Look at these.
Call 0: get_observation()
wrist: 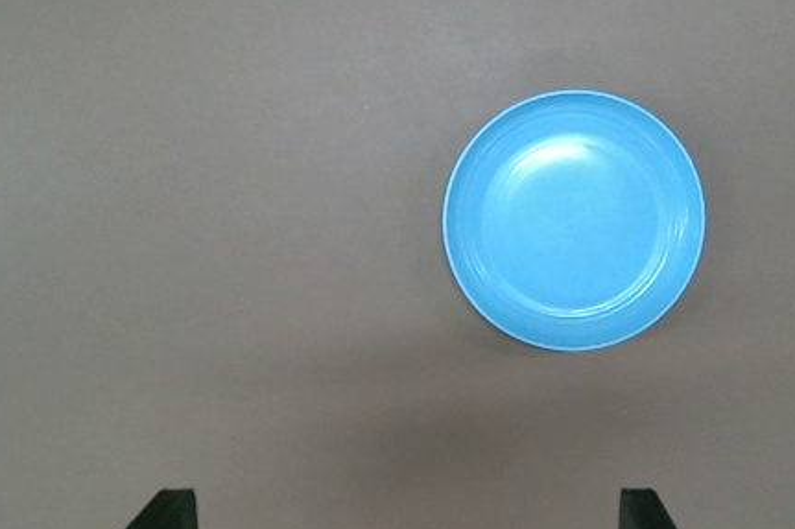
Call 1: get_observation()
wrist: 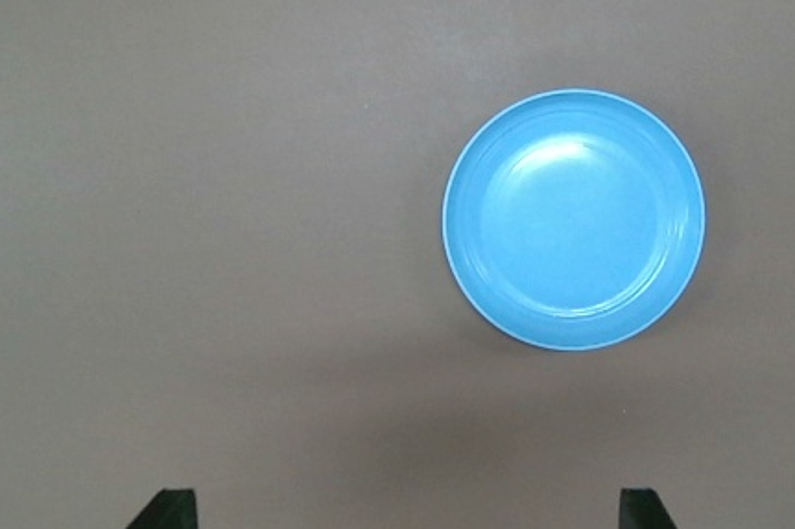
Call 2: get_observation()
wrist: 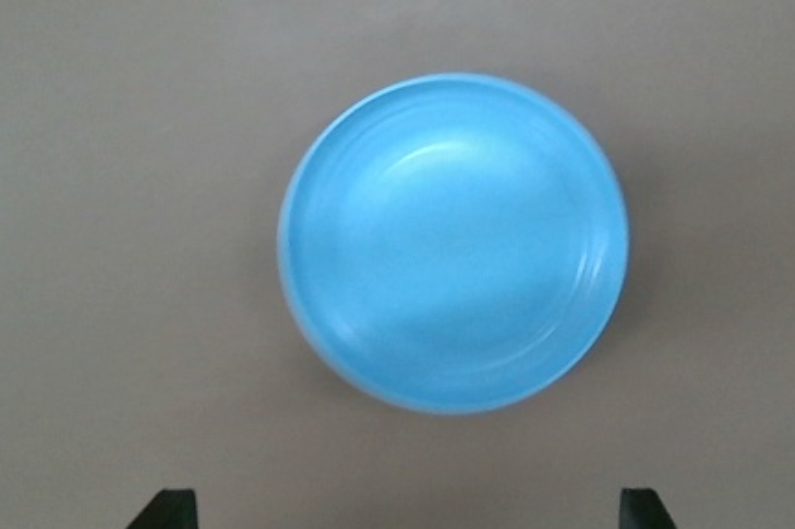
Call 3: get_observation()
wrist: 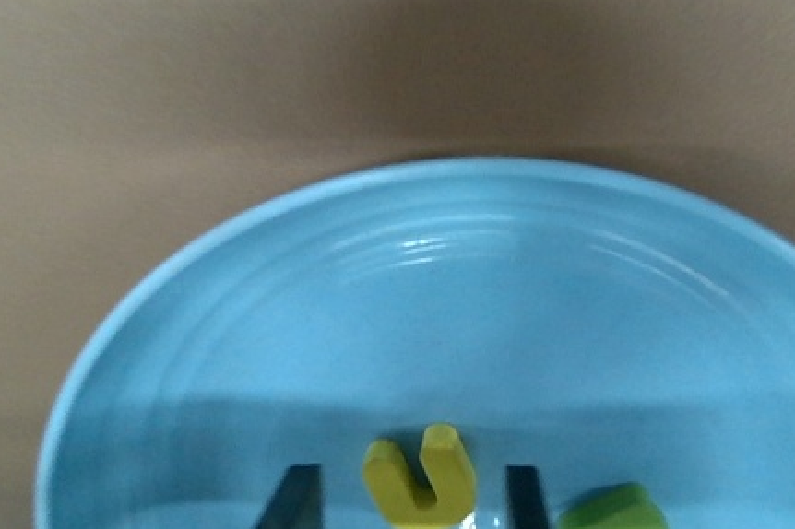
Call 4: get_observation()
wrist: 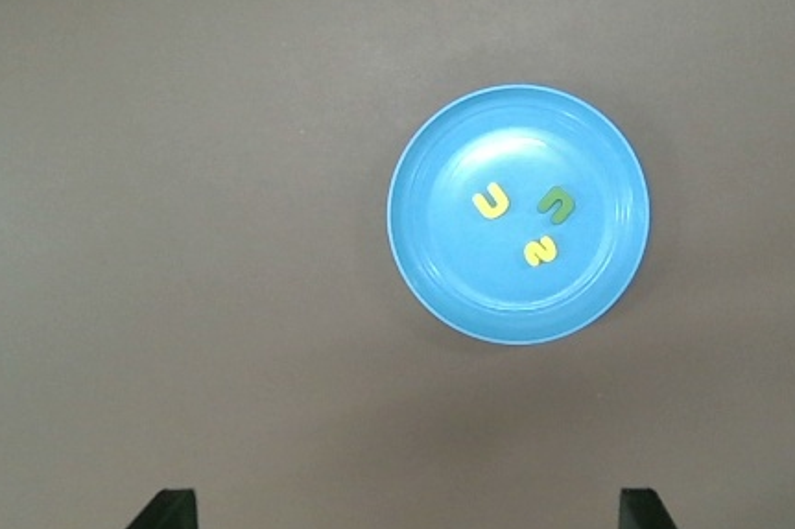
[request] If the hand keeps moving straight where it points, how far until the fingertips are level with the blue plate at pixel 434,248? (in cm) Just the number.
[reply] 39.9
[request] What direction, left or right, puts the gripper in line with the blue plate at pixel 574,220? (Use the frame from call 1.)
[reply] right
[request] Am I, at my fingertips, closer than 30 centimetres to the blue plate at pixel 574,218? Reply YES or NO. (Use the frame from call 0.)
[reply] NO
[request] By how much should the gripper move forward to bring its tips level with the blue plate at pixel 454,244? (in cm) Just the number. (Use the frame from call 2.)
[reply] 26.6
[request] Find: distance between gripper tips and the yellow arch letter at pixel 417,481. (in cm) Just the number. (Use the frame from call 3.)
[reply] 0.7
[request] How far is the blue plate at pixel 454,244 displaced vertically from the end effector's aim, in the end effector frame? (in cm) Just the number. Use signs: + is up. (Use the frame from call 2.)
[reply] +3.3
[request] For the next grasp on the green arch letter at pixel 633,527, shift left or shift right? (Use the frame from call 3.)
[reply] right
